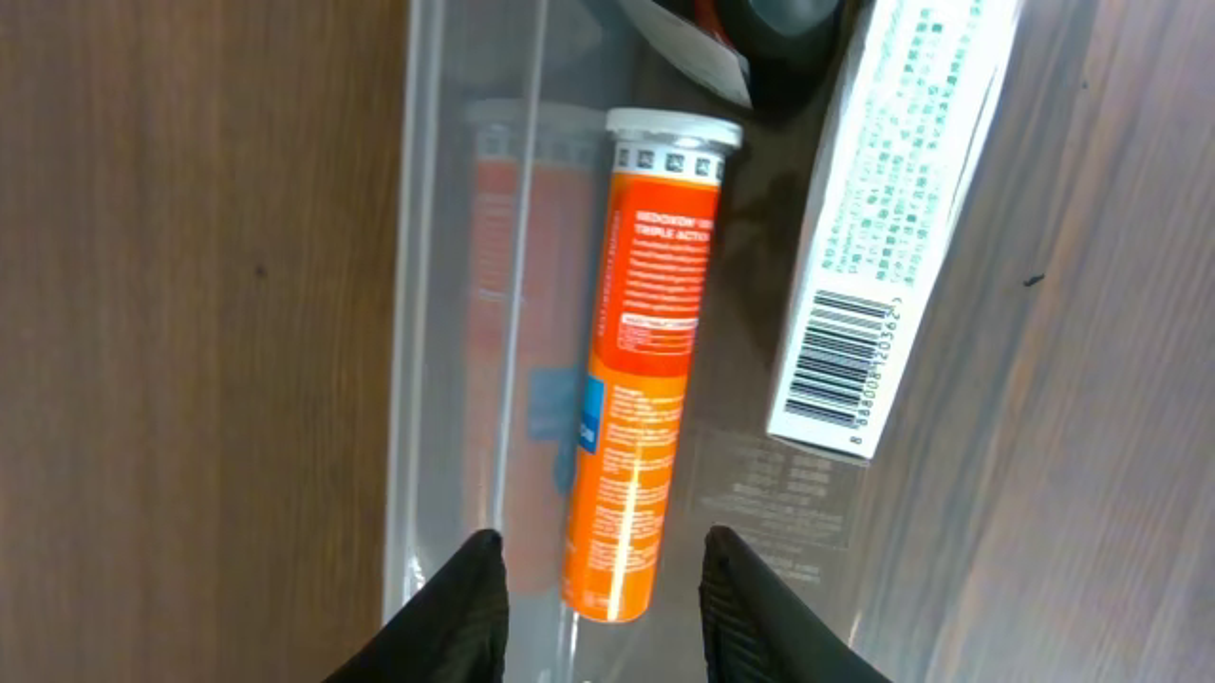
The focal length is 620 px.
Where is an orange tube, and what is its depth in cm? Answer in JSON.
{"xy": [644, 361], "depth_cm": 15.6}
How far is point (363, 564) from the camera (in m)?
0.234
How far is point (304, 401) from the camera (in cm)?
22.7
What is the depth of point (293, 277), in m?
0.219
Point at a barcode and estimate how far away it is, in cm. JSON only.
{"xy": [840, 359], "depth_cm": 12.3}
